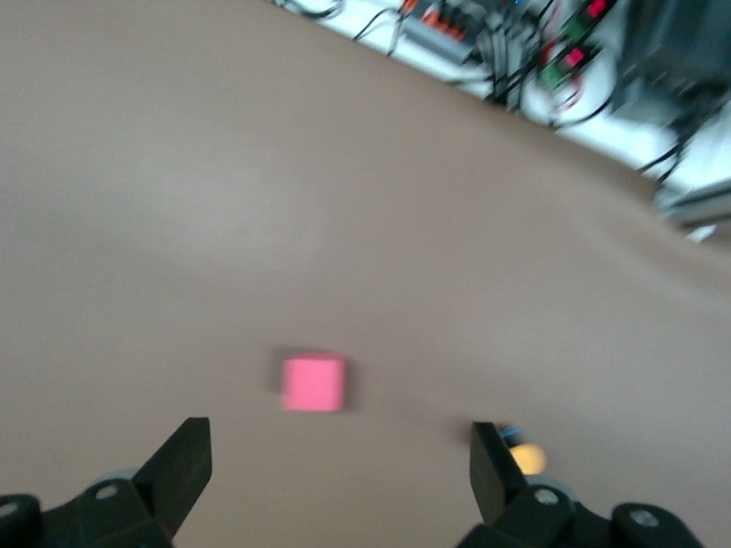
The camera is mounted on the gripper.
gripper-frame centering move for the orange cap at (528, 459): 19cm to the right, then 17cm down
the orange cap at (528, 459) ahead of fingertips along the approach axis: 32cm
